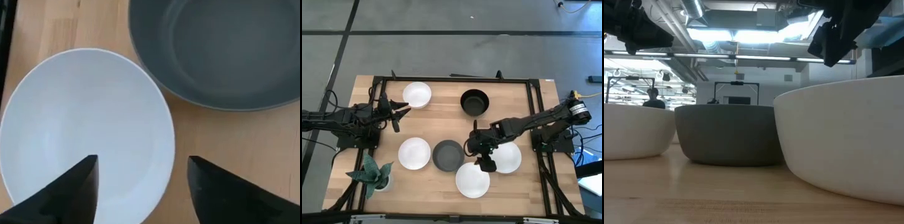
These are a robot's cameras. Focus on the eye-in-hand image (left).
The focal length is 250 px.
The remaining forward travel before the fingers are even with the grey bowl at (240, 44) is 135 mm.
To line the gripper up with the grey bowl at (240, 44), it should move 98 mm to the right and 50 mm up.
